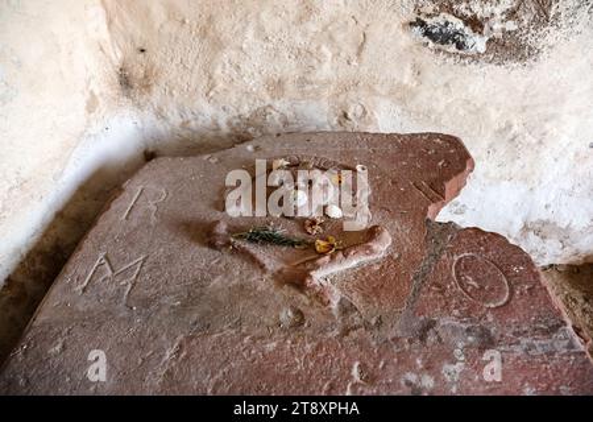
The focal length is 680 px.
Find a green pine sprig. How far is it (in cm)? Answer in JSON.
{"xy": [272, 238], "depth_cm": 104.4}
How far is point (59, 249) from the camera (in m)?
1.227
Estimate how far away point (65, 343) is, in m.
0.928
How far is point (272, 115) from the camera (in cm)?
137.0
